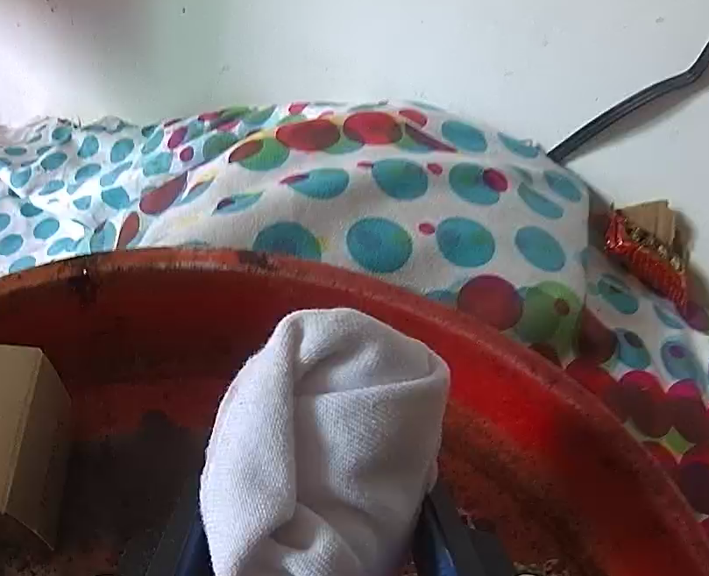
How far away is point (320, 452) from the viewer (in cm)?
8.8

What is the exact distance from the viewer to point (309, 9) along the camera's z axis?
304 millimetres

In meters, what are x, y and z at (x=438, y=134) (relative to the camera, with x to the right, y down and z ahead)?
(0.042, -0.077, 0.260)

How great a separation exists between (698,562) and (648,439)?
0.078 m

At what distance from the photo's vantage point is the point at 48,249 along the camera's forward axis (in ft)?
1.256

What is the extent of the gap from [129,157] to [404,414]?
1.219 ft

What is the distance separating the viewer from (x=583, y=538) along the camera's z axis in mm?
159

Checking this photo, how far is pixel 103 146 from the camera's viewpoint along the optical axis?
1.365ft

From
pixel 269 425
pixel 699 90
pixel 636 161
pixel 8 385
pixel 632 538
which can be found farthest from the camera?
pixel 636 161

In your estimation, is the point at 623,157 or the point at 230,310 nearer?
the point at 230,310

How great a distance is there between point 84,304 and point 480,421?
5.26 inches

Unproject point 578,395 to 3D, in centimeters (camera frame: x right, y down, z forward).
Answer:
(7.2, 3.3, 15.9)

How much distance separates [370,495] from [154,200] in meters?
0.229

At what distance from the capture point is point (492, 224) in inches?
8.92

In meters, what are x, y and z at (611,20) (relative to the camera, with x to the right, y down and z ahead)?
(0.128, -0.135, 0.223)

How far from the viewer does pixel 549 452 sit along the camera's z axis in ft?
0.539

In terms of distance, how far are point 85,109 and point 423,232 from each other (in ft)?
1.401

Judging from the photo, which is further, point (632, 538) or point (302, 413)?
point (632, 538)

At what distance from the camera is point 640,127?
0.249 meters

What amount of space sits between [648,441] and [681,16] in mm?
198

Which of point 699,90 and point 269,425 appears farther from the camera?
point 699,90

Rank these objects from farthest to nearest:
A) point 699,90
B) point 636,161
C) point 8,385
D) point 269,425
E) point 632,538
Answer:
point 636,161 → point 699,90 → point 632,538 → point 8,385 → point 269,425

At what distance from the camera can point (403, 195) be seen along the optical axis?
223mm
